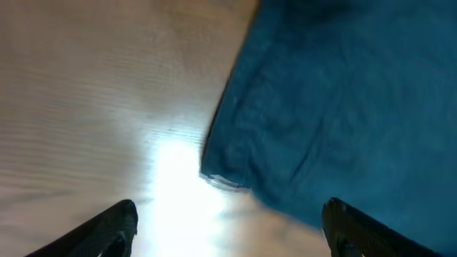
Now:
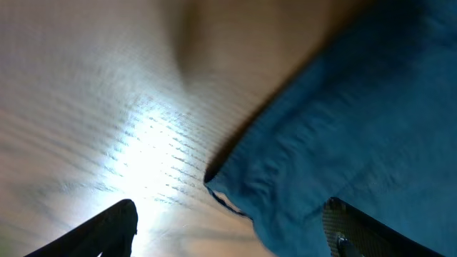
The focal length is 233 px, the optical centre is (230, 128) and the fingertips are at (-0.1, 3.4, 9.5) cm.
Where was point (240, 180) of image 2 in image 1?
[222, 162]
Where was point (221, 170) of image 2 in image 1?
[207, 158]
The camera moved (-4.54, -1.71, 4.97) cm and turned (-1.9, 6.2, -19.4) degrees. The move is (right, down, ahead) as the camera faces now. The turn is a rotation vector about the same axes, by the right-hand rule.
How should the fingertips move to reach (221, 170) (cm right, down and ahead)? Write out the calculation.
Match in image 1: (207, 158)
Lens distortion: small
Without the rotation = (207, 158) rotated by (1.9, -6.2, 19.4) degrees = (174, 137)
Shift in x = 174 - 221 = -47 px
Pixels from centre = 174 - 230 = -56 px
Depth = (focal length * move right - pixels from centre * move ahead) / shift = (233 * (-4.54) - (-56) * 4.97) / (-47) = (-1057.82 - (-278.32)) / (-47) = -779.5 / (-47) = 16.6 cm
Right of the camera = (x - centre x) * depth / focal length = (221 - 230) * 16.6 / 233 = -0.6 cm
Down from the camera = (y - centre y) * depth / focal length = (170 - 128) * 16.6 / 233 = 3.0 cm
Offset = (right, down, depth) - fingertips = (-0.6, 3.0, 16.6) - (-0.1, 3.4, 9.5) = (-0.5, -0.4, 7.1) cm
Between the fingers? no
